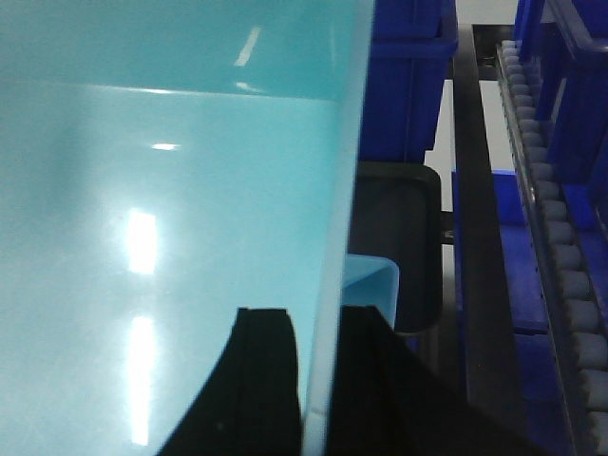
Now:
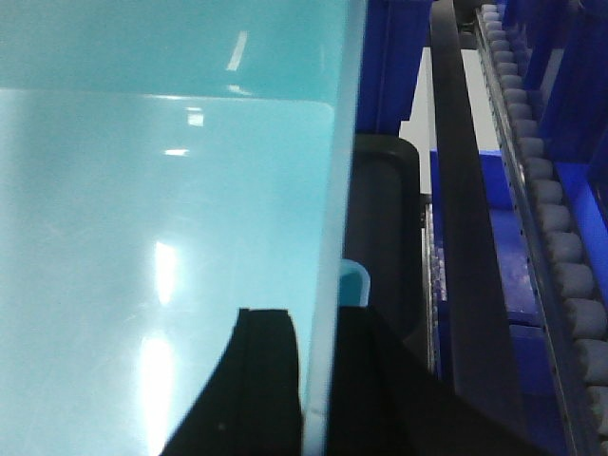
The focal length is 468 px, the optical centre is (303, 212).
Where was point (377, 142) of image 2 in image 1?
[405, 170]
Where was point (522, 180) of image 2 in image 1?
[532, 201]
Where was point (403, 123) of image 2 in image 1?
[427, 152]
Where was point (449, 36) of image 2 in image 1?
[470, 73]
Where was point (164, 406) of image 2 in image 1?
hidden
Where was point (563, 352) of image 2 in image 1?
[562, 344]
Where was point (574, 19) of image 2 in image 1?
[571, 65]
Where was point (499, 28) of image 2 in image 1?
[516, 62]
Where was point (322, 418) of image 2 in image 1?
on the gripper
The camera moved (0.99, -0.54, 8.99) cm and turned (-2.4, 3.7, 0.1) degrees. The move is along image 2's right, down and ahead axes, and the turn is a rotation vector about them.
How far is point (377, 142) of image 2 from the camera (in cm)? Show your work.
In image 1: (405, 170)
Lens distortion: small
Corrected for the turn = (405, 170) rotated by (2.4, -3.7, -0.1) degrees = (374, 151)
Parallax in y = 151 - 142 = 9 px, too small to triangulate
Depth by eye ≈ 49.1 cm
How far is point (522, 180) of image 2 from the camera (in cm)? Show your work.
In image 1: (532, 201)
Lens distortion: small
Corrected for the turn = (532, 201) rotated by (2.4, -3.7, -0.1) degrees = (496, 182)
Parallax in x = 496 - 522 = -26 px
Pixels from centre = 496 - 303 = 193 px
Depth = (focal length × move right - pixels from centre × move ahead) / parallax = (468 × 0.99 - 193 × 8.99) / (-26) = (463.32 - 1735.07) / (-26) = -1271.75 / (-26) = 48.9 cm
